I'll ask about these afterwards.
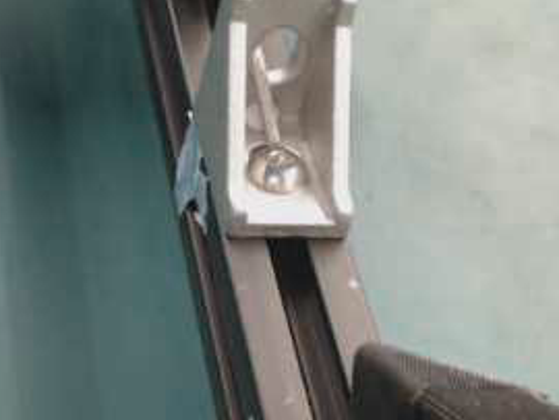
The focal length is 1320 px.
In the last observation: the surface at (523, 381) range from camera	238 mm
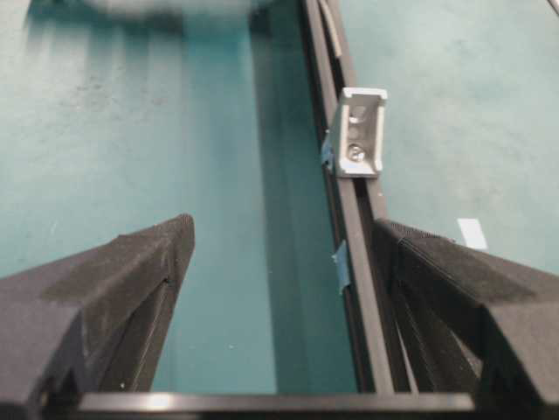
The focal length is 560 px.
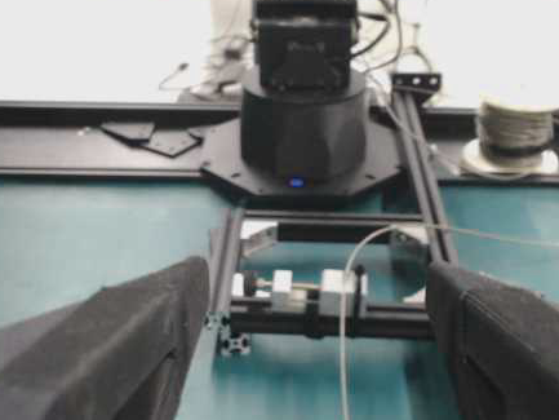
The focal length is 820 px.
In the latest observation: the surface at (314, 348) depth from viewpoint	588 mm
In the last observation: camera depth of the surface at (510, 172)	777 mm
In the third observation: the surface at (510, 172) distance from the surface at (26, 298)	450 mm
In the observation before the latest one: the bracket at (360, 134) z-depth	252 mm
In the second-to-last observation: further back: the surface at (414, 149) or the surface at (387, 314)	The surface at (414, 149)
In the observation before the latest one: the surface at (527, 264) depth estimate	276 mm
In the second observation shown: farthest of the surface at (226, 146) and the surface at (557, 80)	The surface at (557, 80)
